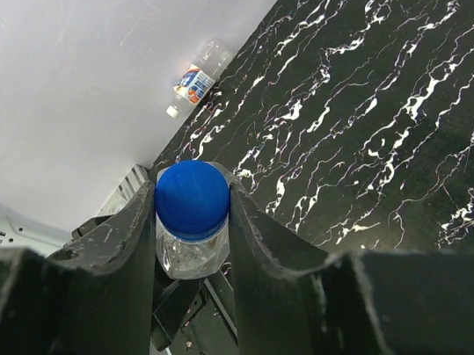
**Question:** If both were the same real size, which would look bigger in the photo: the labelled bottle seen at (215,58) or the blue cap seen at (193,190)?
**Answer:** The blue cap.

**Question:** With only the camera's flash lighting them and equally reflective surfaces, which should I tell someone will look dimmer, the blue cap seen at (193,190) or the labelled bottle seen at (215,58)?
**Answer:** The labelled bottle.

